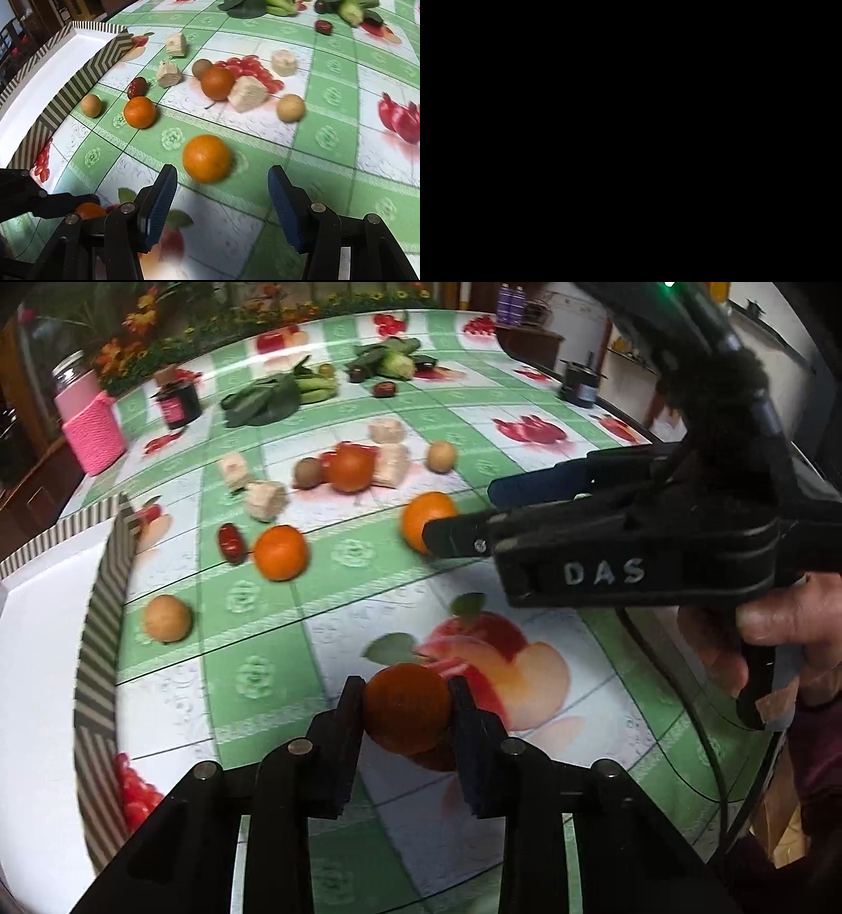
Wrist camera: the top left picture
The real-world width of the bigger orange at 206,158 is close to 3.4 cm.
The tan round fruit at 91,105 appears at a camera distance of 18.6 cm.
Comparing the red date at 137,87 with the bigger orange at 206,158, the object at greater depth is the red date.
